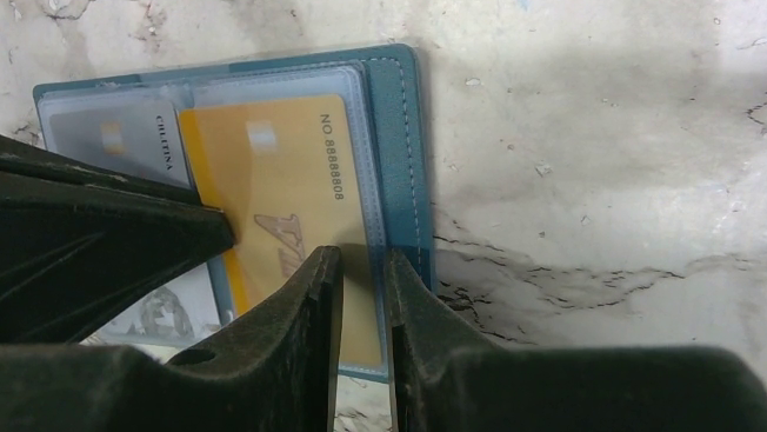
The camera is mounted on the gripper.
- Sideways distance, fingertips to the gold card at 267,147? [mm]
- Left: 27 mm
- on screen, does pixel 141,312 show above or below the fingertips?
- Below
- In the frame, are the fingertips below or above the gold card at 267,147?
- Below
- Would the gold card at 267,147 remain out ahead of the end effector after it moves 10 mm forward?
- Yes
